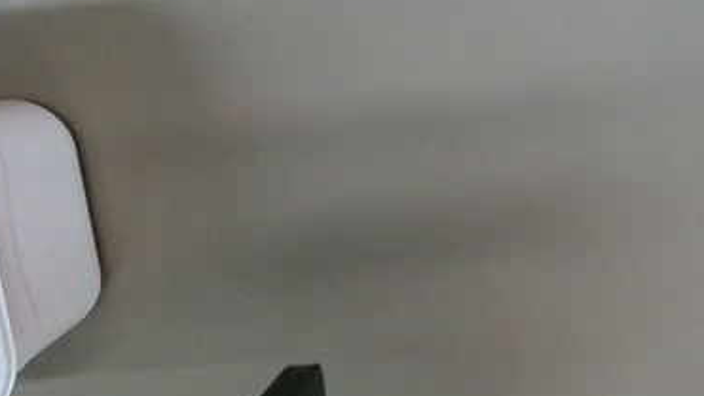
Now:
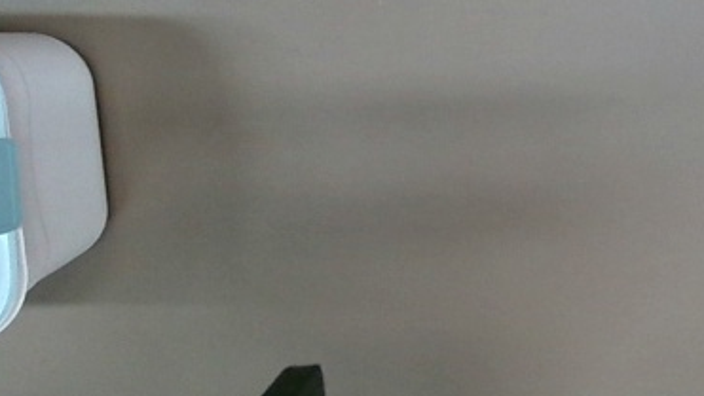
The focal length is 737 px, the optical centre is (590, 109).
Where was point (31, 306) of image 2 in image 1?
[27, 383]
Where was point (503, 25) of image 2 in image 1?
[494, 50]
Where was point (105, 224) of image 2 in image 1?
[99, 289]
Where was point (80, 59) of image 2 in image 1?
[58, 120]
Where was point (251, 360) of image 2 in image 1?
out of view
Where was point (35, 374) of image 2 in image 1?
out of view
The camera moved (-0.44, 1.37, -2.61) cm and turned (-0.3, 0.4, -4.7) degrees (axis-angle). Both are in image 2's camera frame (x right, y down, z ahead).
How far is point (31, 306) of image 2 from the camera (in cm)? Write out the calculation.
In image 1: (27, 383)
Lens distortion: too large to triangulate
Depth by eye ≈ 66.2 cm
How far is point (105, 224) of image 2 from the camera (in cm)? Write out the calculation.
In image 1: (99, 289)
Lens distortion: small
Without the rotation = (99, 289) rotated by (0.3, -0.4, 4.7) degrees = (79, 245)
Parallax in x = 79 - 105 = -26 px
Pixels from centre = 79 - 590 = -511 px
Depth = (focal length · move right - pixels from centre · move ahead) / parallax = (737 · (-0.44) - (-511) · (-2.61)) / (-26) = (-324.28 - 1333.71) / (-26) = -1657.99 / (-26) = 63.8 cm
